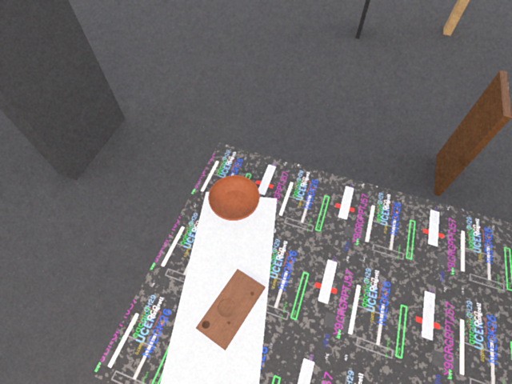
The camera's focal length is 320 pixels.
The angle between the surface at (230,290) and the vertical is 90 deg.
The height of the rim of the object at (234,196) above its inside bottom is 1.3 in.
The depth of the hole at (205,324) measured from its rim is 0.5 in.
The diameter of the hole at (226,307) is 1.7 in.
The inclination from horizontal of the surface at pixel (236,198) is 0 deg.
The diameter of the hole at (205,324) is 0.7 in.
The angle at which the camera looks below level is 58 deg.
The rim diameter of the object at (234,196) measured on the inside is 5.6 in.
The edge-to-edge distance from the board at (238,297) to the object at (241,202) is 5.1 in.
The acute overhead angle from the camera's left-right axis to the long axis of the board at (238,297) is 57 deg.
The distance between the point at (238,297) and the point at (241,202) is 10.8 in.
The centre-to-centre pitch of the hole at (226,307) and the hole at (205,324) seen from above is 2.3 in.
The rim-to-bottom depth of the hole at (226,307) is 0.2 in.
